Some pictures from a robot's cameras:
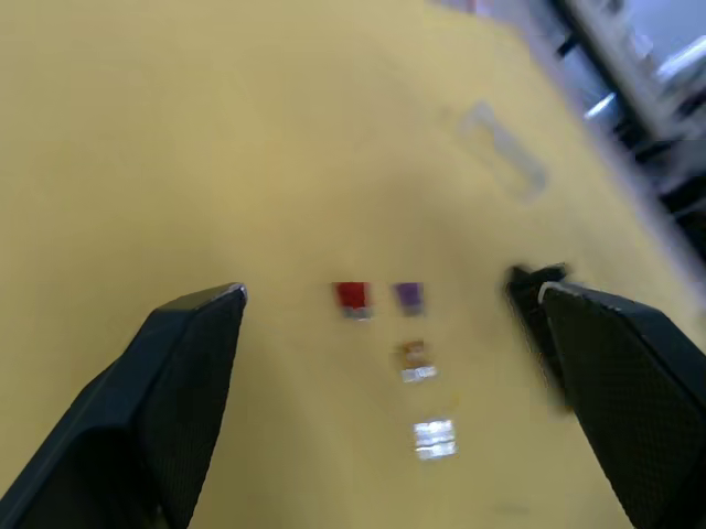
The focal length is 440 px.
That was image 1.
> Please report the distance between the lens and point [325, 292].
approximately 20.6 centimetres
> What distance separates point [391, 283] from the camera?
approximately 23.3 centimetres
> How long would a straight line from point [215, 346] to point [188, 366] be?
approximately 1.2 centimetres
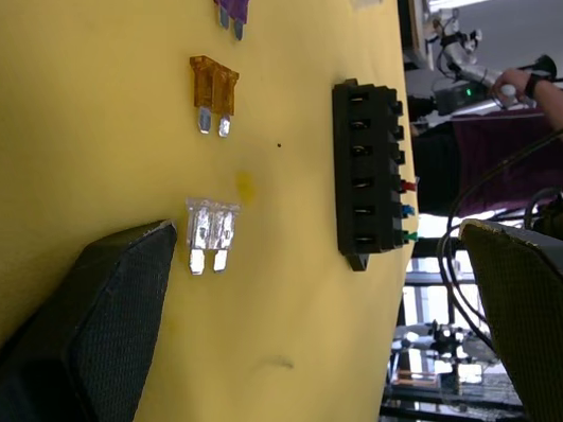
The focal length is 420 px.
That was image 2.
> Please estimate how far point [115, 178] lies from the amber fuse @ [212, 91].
approximately 4.2 centimetres
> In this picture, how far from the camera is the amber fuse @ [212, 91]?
approximately 11.6 centimetres
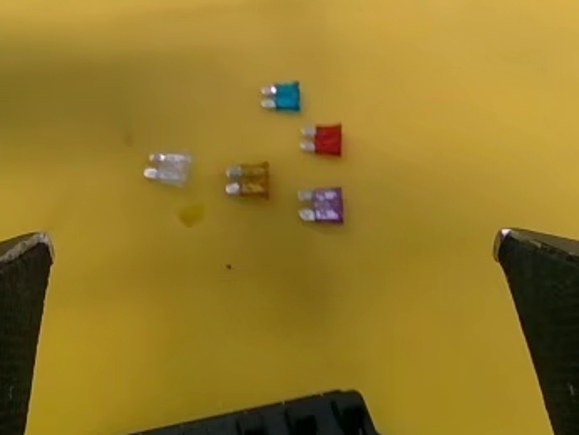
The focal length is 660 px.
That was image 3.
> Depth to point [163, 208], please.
approximately 27.3 centimetres
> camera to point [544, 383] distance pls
approximately 9.7 centimetres
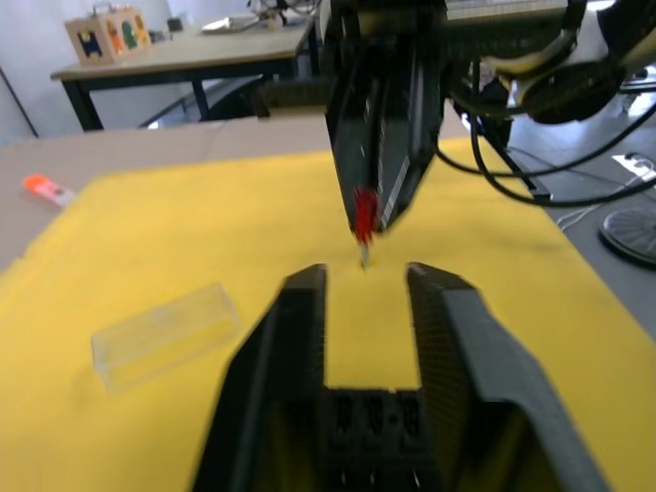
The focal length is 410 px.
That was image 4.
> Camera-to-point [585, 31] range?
approximately 29.5 centimetres
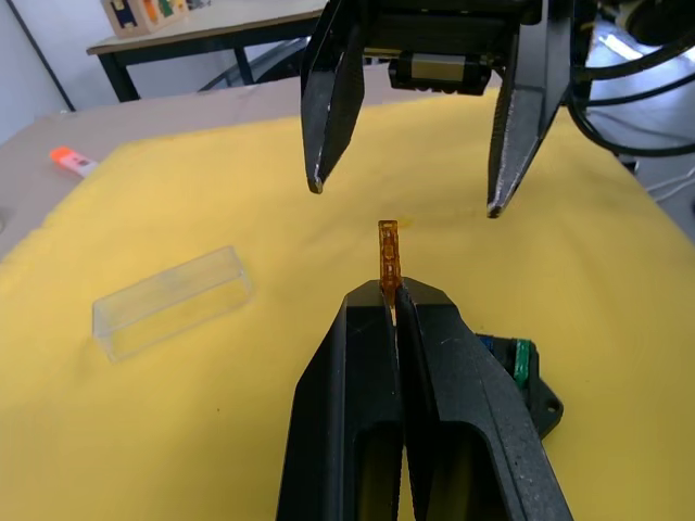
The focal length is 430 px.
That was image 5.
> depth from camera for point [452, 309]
approximately 7.7 centimetres
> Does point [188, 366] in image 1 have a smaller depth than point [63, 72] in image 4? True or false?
true
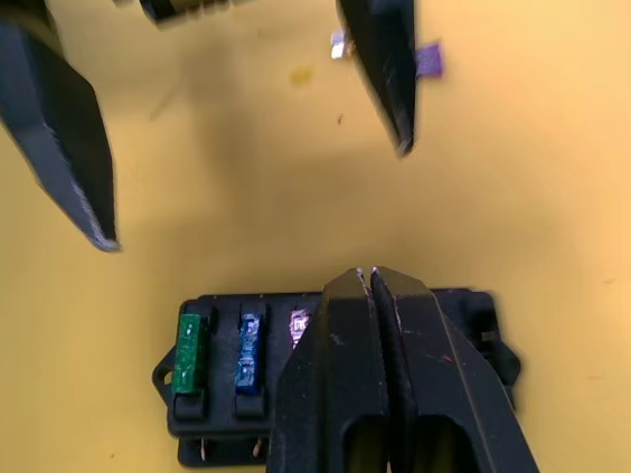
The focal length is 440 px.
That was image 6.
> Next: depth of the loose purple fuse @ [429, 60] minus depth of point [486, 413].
approximately 14.0 centimetres
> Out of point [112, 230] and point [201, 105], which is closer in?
point [112, 230]
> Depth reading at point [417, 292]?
approximately 7.8 centimetres
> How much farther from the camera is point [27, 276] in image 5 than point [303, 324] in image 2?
15.8 centimetres
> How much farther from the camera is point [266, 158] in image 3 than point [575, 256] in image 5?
6.3 centimetres
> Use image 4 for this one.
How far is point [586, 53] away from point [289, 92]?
approximately 26.5 centimetres
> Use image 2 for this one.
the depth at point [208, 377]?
approximately 10.8 centimetres
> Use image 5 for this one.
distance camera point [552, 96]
approximately 12.0 centimetres
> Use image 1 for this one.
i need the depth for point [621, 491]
approximately 7.2 centimetres
